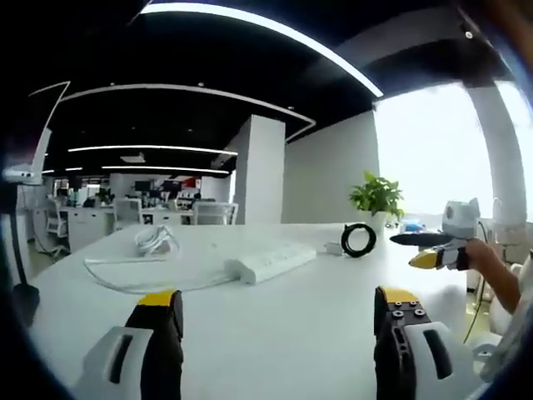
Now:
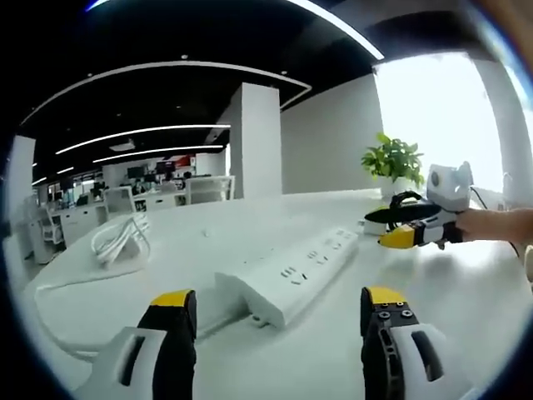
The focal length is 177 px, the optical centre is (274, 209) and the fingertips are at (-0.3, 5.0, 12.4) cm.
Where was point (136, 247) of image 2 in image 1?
[168, 246]
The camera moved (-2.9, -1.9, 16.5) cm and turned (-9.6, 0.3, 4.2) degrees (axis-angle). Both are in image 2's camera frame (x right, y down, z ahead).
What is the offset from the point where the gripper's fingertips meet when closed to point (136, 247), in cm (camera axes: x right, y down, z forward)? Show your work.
Same point in image 1: (168, 246)
Lens distortion: too large to triangulate
Estimated depth ≈ 21.5 cm
Right of the camera ≈ -22.1 cm
Down from the camera ≈ 6.1 cm
Offset = (right, down, depth) - fingertips = (-22.1, 6.1, 21.5) - (-0.3, 5.0, 12.4) = (-21.8, 1.1, 9.1) cm
Is that point where the fingertips would close? no
